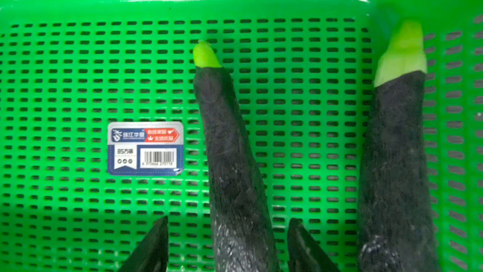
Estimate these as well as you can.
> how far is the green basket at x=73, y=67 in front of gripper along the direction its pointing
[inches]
That'd be 3.4 in.
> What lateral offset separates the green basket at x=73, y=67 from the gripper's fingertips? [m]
0.117 m to the left.
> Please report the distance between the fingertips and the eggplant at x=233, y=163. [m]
roughly 0.027 m
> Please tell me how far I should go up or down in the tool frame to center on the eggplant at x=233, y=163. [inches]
It's 0.8 in up in the gripper's frame.
